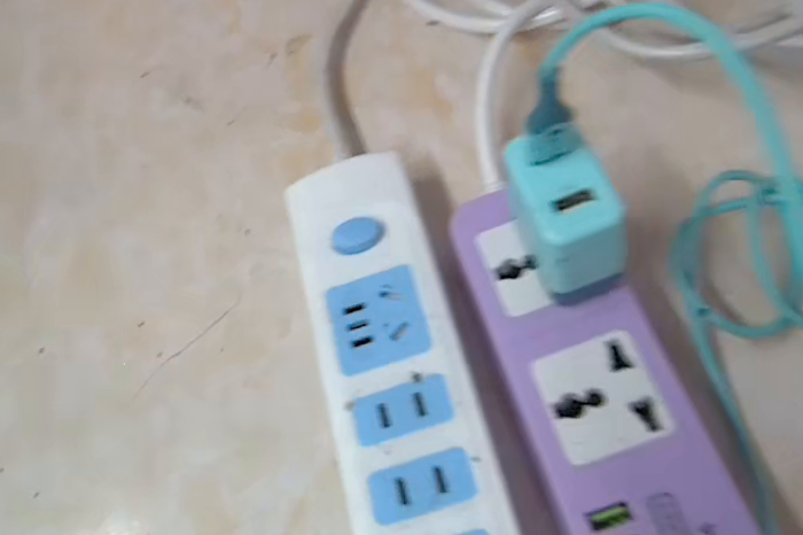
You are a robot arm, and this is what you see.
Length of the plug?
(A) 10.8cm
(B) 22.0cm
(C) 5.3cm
C

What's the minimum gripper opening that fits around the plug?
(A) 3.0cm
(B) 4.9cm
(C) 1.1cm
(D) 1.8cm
A

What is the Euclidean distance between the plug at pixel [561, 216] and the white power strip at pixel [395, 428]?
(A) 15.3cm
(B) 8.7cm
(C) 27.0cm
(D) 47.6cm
B

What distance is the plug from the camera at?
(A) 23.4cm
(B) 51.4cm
A

